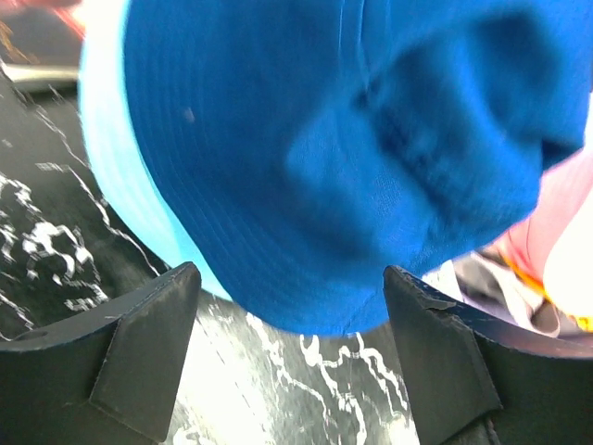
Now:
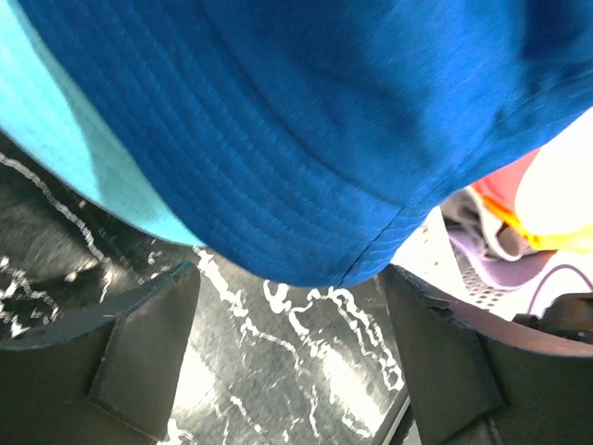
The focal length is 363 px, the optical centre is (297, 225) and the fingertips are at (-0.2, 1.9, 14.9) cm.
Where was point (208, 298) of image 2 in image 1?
[253, 346]
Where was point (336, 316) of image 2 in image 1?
[366, 375]
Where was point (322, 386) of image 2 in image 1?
[348, 438]
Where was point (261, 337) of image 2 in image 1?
[295, 385]
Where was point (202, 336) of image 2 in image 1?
[244, 377]
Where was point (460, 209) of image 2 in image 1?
[490, 283]
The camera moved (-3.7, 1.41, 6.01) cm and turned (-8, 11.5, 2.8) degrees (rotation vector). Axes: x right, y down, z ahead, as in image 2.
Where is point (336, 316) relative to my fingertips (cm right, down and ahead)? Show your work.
In image 1: (366, 375)
Lens distortion: small
Without the rotation = (366, 375) rotated by (8, -11.5, -2.8) degrees = (296, 315)
Shift in x = 296 - 336 = -40 px
Pixels from centre = 296 - 297 = -1 px
Depth = (focal length * move right - pixels from centre * move ahead) / shift = (363 * (-3.7) - (-1) * 6.01) / (-40) = (-1343.1 - (-6.01)) / (-40) = -1337.09 / (-40) = 33.4 cm
Right of the camera = (x - centre x) * depth / focal length = (336 - 297) * 33.4 / 363 = 3.6 cm
Down from the camera = (y - centre y) * depth / focal length = (316 - 225) * 33.4 / 363 = 8.4 cm
Offset = (right, down, depth) - fingertips = (3.6, 8.4, 33.4) - (-0.2, 1.9, 14.9) = (3.8, 6.5, 18.5) cm
Would closing now pinch that exact spot? no
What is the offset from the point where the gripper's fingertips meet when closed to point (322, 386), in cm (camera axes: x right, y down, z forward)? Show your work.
In image 1: (348, 438)
Lens distortion: small
Without the rotation = (348, 438) rotated by (8, -11.5, -2.8) degrees = (282, 372)
Shift in x = 282 - 322 = -40 px
Pixels from centre = 282 - 297 = -15 px
Depth = (focal length * move right - pixels from centre * move ahead) / shift = (363 * (-3.7) - (-15) * 6.01) / (-40) = (-1343.1 - (-90.15)) / (-40) = -1252.95 / (-40) = 31.3 cm
Right of the camera = (x - centre x) * depth / focal length = (322 - 297) * 31.3 / 363 = 2.2 cm
Down from the camera = (y - centre y) * depth / focal length = (386 - 225) * 31.3 / 363 = 13.9 cm
Offset = (right, down, depth) - fingertips = (2.2, 13.9, 31.3) - (-0.2, 1.9, 14.9) = (2.4, 12.0, 16.4) cm
Would closing now pinch that exact spot? no
